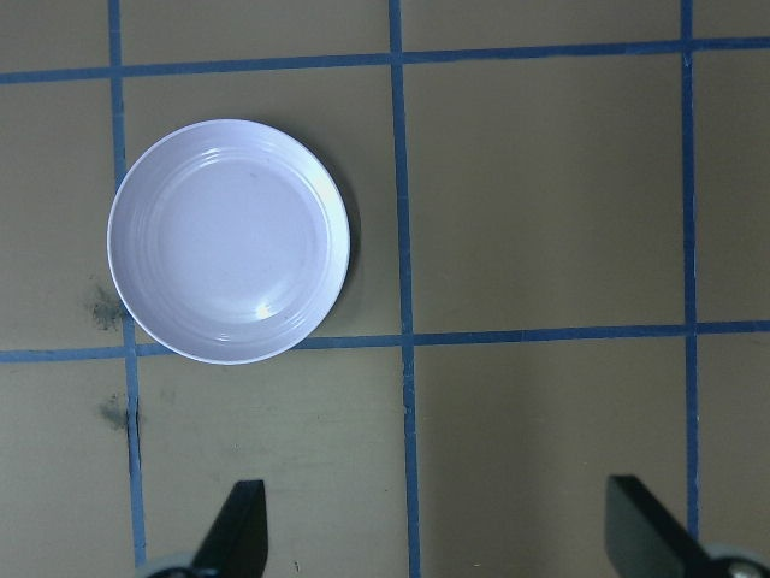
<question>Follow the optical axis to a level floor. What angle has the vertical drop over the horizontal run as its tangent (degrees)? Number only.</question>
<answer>87</answer>
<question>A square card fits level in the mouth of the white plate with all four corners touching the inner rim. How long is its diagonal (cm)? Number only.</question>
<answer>18.6</answer>
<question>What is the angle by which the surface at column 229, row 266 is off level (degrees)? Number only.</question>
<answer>1</answer>
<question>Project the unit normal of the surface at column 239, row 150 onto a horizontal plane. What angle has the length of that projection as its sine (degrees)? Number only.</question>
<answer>29</answer>
